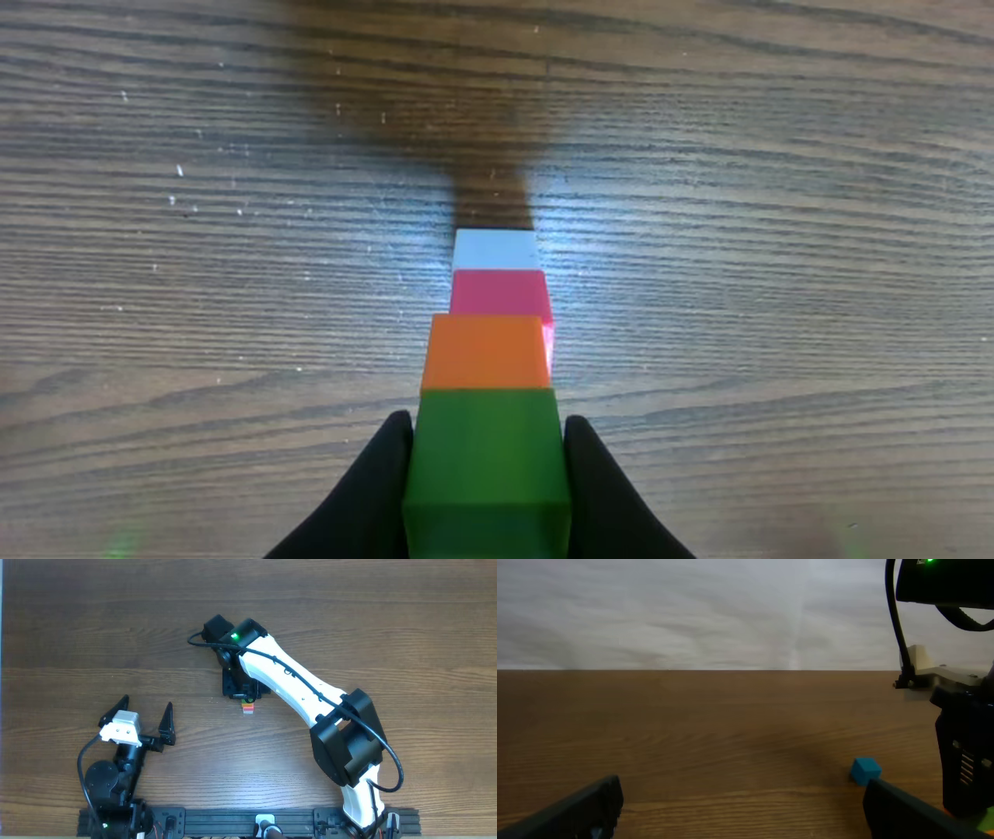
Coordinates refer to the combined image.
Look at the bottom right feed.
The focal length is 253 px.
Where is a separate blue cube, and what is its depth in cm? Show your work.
Location: (866, 769)
Edge pixels: (852, 777), (876, 762)
Apparent span = √((876 − 852)² + (777 − 762)²) = 28 px
Actual span ≈ 3.8 cm
Distance = focal length × actual span ÷ apparent span = 253 × 3.8 ÷ 28 = 34.3 cm
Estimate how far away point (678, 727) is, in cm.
42.2
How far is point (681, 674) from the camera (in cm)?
61.4
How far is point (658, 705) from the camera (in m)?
0.48
